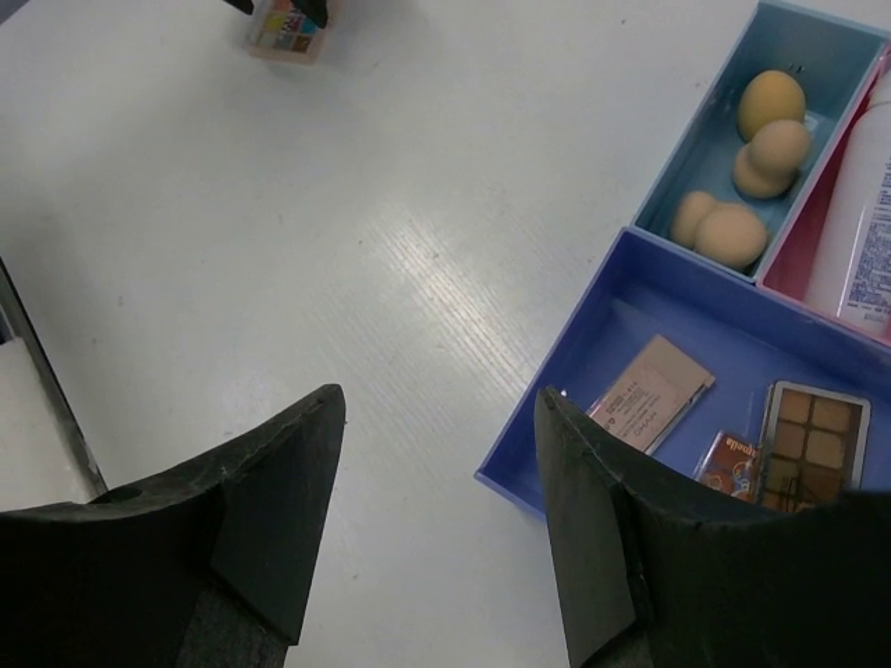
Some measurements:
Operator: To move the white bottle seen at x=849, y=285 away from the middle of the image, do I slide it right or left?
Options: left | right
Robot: right
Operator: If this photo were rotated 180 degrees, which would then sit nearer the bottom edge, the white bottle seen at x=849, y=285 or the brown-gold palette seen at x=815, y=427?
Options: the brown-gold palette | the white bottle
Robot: the white bottle
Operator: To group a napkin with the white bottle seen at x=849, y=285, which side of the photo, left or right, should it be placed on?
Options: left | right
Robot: right
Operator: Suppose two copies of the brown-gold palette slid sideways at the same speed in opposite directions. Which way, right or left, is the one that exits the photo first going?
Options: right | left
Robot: right
